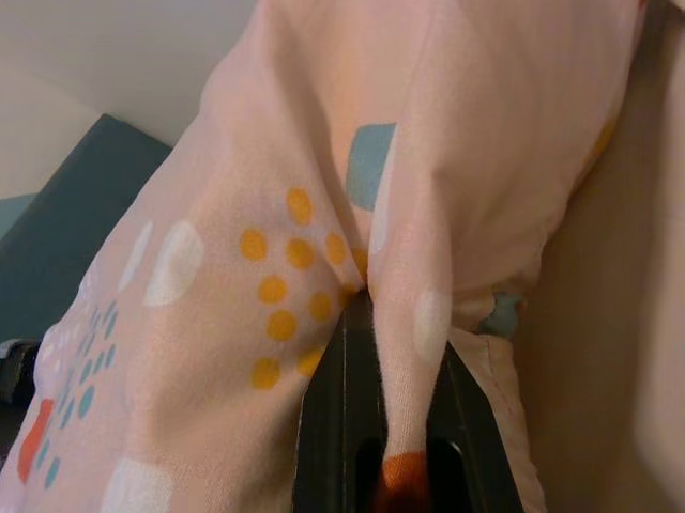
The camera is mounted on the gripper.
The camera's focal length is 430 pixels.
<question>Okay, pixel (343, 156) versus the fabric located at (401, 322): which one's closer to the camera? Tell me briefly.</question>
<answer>The fabric located at (401, 322).</answer>
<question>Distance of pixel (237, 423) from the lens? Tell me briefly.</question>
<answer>Depth: 77 millimetres.</answer>
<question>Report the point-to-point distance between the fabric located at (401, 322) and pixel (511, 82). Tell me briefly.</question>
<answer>Approximately 60 millimetres.</answer>
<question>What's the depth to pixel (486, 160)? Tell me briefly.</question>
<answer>89 millimetres from the camera.</answer>
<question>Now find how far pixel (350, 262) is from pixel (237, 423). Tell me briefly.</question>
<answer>It comes to 40 millimetres.</answer>
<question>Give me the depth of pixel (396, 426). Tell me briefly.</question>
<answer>Maybe 65 millimetres.</answer>
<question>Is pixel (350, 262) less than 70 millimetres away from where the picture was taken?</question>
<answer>No.</answer>
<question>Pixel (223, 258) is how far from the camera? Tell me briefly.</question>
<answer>That's 94 millimetres.</answer>
